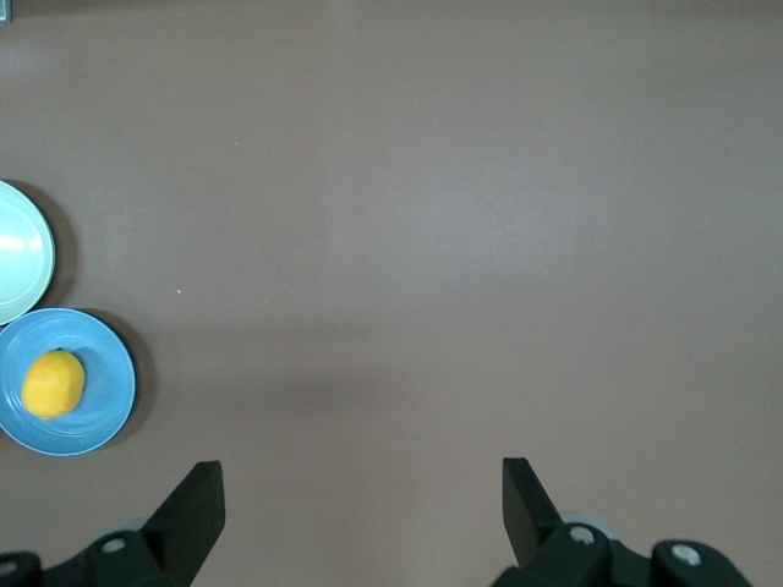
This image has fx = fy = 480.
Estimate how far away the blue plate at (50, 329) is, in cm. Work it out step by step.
Physical size: about 19.6 cm
Edges: (67, 310), (67, 455)
Size in the image = 455 - 310 = 145 px
Depth = focal length * physical size / size in the image = 480 * 19.6 / 145 = 64.9 cm
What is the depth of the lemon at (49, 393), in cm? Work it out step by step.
Physical size: about 8.4 cm
Edges: (38, 416), (70, 353)
Size in the image = sqrt((70 - 38)^2 + (416 - 353)^2) = 71 px
Depth = focal length * physical size / size in the image = 480 * 8.4 / 71 = 56.8 cm
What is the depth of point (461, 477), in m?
0.653
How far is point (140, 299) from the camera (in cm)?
63.8
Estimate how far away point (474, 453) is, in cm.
65.1
